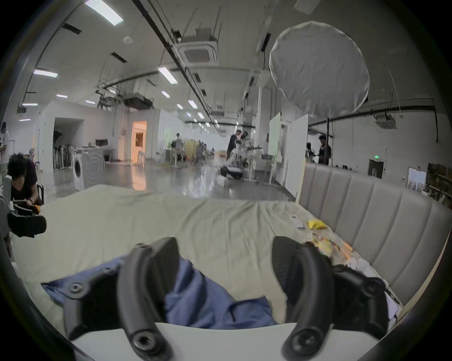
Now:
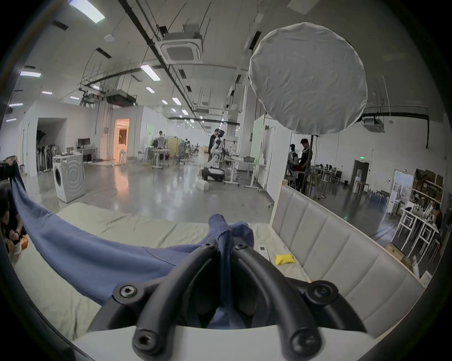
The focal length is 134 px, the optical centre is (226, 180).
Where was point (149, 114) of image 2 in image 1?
[165, 117]
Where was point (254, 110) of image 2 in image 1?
[269, 111]
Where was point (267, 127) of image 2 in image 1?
[283, 126]
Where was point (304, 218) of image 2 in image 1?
[330, 183]
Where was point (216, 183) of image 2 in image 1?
[235, 181]
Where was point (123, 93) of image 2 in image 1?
[140, 96]
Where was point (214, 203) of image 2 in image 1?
[234, 197]
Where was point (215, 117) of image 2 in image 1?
[231, 120]
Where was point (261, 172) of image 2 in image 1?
[279, 170]
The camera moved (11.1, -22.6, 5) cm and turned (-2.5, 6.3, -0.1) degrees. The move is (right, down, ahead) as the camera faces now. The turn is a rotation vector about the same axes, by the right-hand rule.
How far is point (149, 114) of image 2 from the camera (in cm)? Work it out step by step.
In image 1: (165, 117)
Lens distortion: too large to triangulate
Estimated depth ≈ 579.8 cm
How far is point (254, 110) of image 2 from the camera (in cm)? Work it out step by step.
In image 1: (269, 111)
Lens distortion: too large to triangulate
Estimated depth ≈ 534.9 cm
